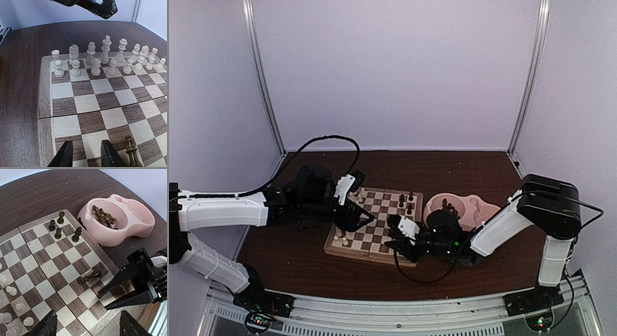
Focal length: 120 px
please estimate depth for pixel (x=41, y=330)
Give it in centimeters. 6cm from the camera.
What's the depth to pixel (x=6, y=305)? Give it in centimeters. 17cm, roughly.
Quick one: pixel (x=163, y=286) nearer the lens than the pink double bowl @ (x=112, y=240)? Yes
